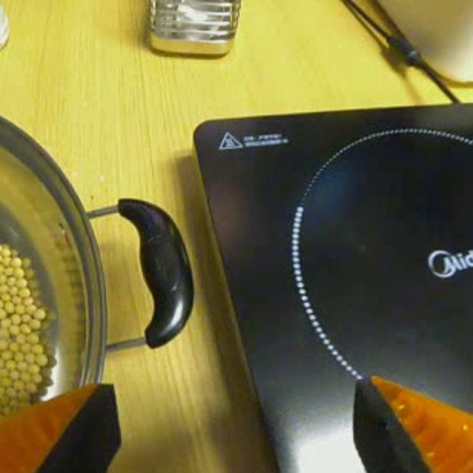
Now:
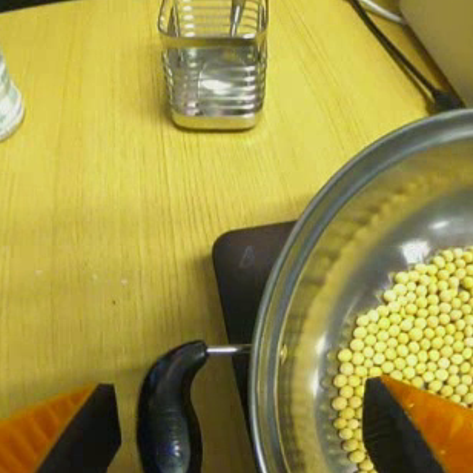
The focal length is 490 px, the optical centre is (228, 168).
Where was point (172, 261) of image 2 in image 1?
[149, 163]
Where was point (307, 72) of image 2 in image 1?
[274, 17]
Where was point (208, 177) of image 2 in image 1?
[182, 95]
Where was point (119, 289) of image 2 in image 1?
[95, 186]
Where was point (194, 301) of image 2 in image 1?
[168, 197]
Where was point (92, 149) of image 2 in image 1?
[72, 69]
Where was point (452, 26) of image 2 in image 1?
out of view
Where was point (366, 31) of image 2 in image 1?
out of view
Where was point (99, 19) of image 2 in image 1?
out of view
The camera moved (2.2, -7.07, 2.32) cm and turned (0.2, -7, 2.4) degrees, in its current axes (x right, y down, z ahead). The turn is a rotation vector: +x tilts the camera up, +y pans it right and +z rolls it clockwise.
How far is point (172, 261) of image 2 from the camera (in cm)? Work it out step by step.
Match in image 1: (149, 163)
Lens distortion: too large to triangulate
Estimated depth ~ 31.3 cm
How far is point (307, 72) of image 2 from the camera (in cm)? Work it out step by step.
Match in image 1: (274, 17)
Lens distortion: too large to triangulate
Estimated depth ~ 43.0 cm
